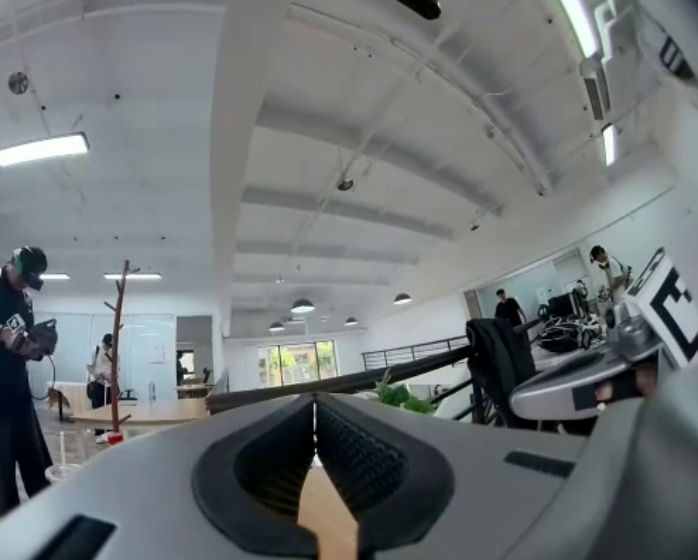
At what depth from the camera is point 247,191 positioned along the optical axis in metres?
3.128

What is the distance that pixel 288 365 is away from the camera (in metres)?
5.865

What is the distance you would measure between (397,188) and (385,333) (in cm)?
452.0

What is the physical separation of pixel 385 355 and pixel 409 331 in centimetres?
105.1

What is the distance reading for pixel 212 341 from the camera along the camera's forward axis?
4449mm

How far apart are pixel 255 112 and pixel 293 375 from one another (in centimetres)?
630.2

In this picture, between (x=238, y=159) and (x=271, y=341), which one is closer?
(x=238, y=159)

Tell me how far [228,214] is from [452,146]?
3.398m

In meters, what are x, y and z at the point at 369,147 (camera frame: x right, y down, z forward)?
(0.323, -1.827, 2.749)

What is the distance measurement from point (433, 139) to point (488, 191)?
7.382ft

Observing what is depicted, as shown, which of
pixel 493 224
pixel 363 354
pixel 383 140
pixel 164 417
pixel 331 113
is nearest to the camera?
pixel 164 417

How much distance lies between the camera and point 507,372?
102.3 cm

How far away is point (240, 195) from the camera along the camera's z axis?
4.065ft

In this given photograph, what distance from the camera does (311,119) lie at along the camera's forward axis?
2249 mm

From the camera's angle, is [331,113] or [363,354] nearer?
[331,113]

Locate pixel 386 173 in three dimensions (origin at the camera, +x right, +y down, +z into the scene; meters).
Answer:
(0.660, -1.796, 3.454)

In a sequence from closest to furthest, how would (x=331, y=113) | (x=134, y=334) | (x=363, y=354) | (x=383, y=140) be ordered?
1. (x=331, y=113)
2. (x=383, y=140)
3. (x=134, y=334)
4. (x=363, y=354)

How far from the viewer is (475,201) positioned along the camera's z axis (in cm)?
417.3

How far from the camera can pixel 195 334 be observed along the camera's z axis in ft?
14.176

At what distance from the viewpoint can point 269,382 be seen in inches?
222.70

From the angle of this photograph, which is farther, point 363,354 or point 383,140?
point 363,354

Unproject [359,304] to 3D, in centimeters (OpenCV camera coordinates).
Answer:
(36.9, 83.8, 725.8)

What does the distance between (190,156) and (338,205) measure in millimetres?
2653
